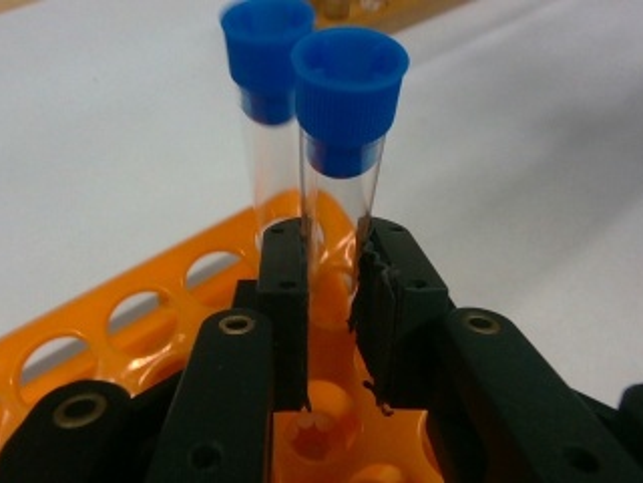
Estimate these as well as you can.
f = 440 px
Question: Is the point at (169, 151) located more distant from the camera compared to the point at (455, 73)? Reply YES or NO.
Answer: NO.

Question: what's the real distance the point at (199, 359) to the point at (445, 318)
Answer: The actual distance between the point at (199, 359) and the point at (445, 318) is close to 41 mm.

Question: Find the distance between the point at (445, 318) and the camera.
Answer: The distance between the lens and the point at (445, 318) is 75 mm.

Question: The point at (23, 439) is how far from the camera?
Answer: Relative to the camera, the point at (23, 439) sits at a depth of 51 mm.

